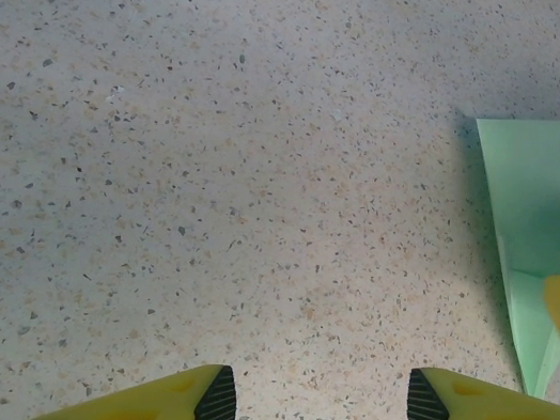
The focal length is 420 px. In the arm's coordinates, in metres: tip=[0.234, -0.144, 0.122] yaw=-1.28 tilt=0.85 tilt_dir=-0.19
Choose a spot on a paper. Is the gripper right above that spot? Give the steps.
Paper: at (541, 161)
Where the gripper would land: (207, 363)
Offset right in the image: about 0.220 m
Offset up in the image: about 0.137 m
Image right, in the arm's axes = (cos(yaw), sin(yaw)) = (cos(-1.28), sin(-1.28)) = (0.287, -0.958)
Image up, in the arm's axes = (-sin(yaw), cos(yaw)) = (0.958, 0.287)
Move = offset right * image right + offset up * image up = 0.220 * (0.287, -0.958) + 0.137 * (0.958, 0.287) = (0.194, -0.171) m
New position = tip + move = (0.234, -0.144) + (0.194, -0.171) = (0.428, -0.315) m
Length of the move = sqrt(0.194^2 + (-0.171)^2) = 0.259 m
Lined up (within 0.02 m)? 0.259 >= 0.02, so no
